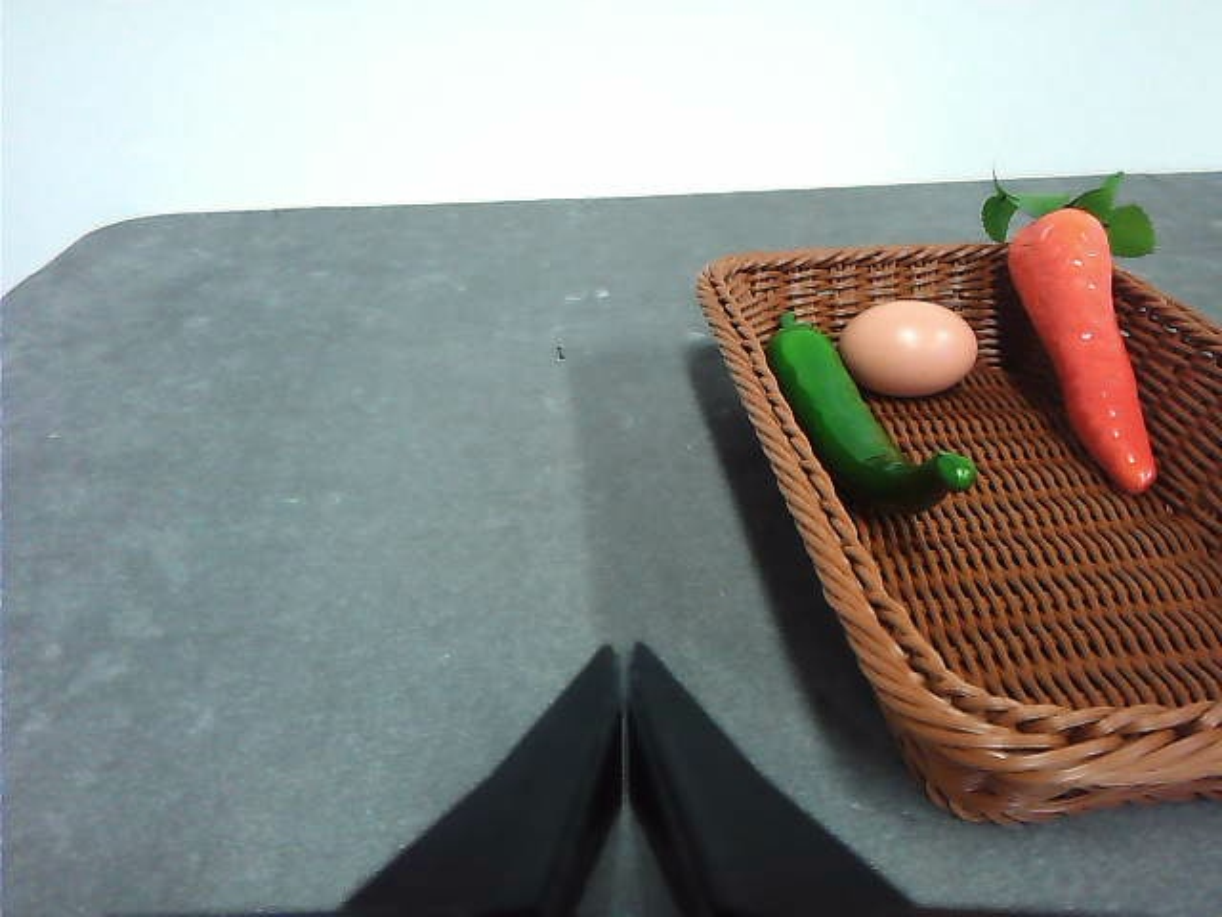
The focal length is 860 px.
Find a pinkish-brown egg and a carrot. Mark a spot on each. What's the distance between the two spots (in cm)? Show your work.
Pinkish-brown egg: at (905, 348), depth: about 37.9 cm
Carrot: at (1058, 256), depth: about 37.6 cm
Offset in the image plane: about 7.5 cm
Depth offset = 37.9 - 37.6 = 0.3 cm
Distance = sqrt(offset in the image plane^2 + depth offset^2) = sqrt(7.5^2 + 0.3^2) = 7.5 cm
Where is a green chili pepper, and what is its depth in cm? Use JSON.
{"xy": [850, 440], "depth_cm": 32.7}
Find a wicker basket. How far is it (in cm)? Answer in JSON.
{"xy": [1033, 621], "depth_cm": 27.9}
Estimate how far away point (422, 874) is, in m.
0.071
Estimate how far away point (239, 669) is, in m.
0.282
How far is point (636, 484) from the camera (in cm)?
36.7
